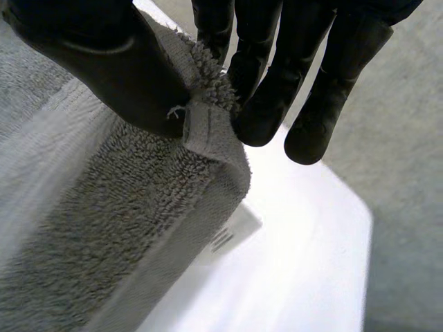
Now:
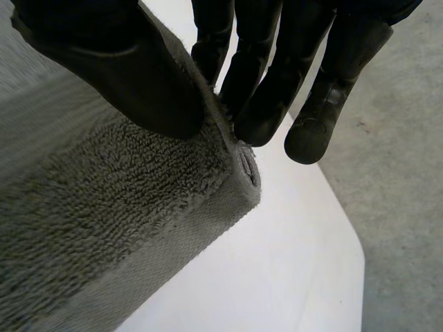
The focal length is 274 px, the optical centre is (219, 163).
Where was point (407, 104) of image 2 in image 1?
[363, 88]
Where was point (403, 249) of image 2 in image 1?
[403, 201]
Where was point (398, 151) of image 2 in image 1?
[370, 126]
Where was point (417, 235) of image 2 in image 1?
[409, 187]
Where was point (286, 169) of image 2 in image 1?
[281, 165]
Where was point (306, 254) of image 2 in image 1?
[306, 224]
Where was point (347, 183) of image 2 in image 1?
[340, 161]
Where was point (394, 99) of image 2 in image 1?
[353, 87]
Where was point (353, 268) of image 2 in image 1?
[358, 227]
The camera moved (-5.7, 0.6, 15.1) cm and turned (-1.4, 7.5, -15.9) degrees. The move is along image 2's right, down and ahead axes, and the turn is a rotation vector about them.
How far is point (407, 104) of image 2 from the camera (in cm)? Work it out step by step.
Same point in image 1: (363, 88)
Lens distortion: small
Corrected for the turn = (363, 88) rotated by (1.4, -7.5, 15.9) degrees = (336, 121)
Shift in x = 336 - 407 = -71 px
Pixels from centre = 336 - 219 = 117 px
Depth = (focal length × move right - pixels from centre × move ahead) / shift = (274 × (-5.7) - 117 × 15.1) / (-71) = (-1561.8 - 1766.7) / (-71) = -3328.5 / (-71) = 46.9 cm
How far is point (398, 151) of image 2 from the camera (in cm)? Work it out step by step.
Same point in image 1: (370, 126)
Lens distortion: small
Corrected for the turn = (370, 126) rotated by (1.4, -7.5, 15.9) degrees = (332, 157)
Shift in x = 332 - 398 = -66 px
Pixels from centre = 332 - 219 = 113 px
Depth = (focal length × move right - pixels from centre × move ahead) / shift = (274 × (-5.7) - 113 × 15.1) / (-66) = (-1561.8 - 1706.3) / (-66) = -3268.1 / (-66) = 49.5 cm
